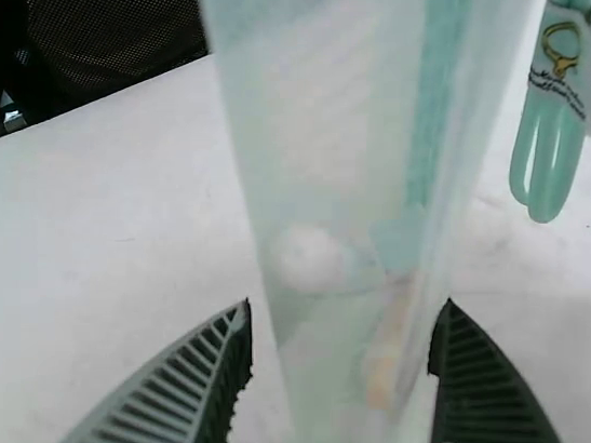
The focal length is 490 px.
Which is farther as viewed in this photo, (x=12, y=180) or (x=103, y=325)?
(x=12, y=180)

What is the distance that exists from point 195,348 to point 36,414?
184 millimetres

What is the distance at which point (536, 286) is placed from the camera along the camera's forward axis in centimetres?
25.9

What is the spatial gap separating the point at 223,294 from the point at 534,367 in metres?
0.157

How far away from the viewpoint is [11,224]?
340mm

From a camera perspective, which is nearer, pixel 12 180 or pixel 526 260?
pixel 526 260

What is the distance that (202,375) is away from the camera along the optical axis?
103 mm

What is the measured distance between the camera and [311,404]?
234mm

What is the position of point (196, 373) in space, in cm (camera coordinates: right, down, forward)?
(-2.1, 3.2, 10.3)

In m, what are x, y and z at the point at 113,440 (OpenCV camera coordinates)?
(-0.033, 0.039, 0.088)

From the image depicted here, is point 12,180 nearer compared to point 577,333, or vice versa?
point 577,333

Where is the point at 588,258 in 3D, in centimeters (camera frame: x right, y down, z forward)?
(15.5, 2.0, 26.5)

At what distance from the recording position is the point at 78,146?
0.379 meters

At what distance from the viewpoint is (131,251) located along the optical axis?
0.983 ft

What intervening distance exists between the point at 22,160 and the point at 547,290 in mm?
380

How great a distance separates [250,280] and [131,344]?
0.071m

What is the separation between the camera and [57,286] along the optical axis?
0.294m

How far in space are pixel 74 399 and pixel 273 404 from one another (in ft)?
0.333

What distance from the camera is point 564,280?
25.9 cm

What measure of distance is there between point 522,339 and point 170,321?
17.9 centimetres

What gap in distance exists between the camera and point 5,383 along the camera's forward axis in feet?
0.853
